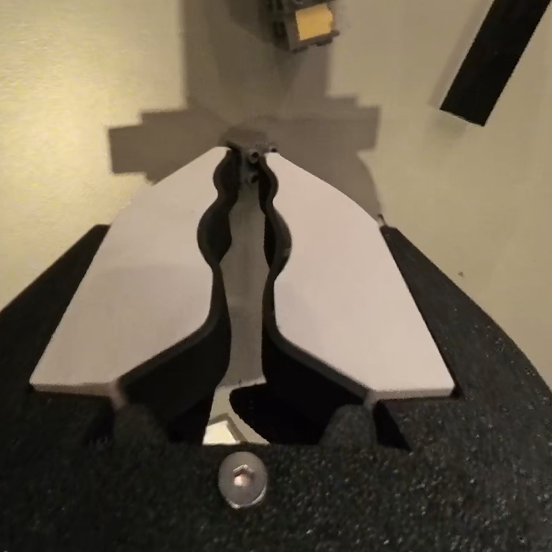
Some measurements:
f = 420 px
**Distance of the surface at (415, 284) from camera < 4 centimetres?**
nope

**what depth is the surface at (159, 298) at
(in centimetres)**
7.8 centimetres, roughly.

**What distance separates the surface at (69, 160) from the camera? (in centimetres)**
Roughly 13.0 centimetres.

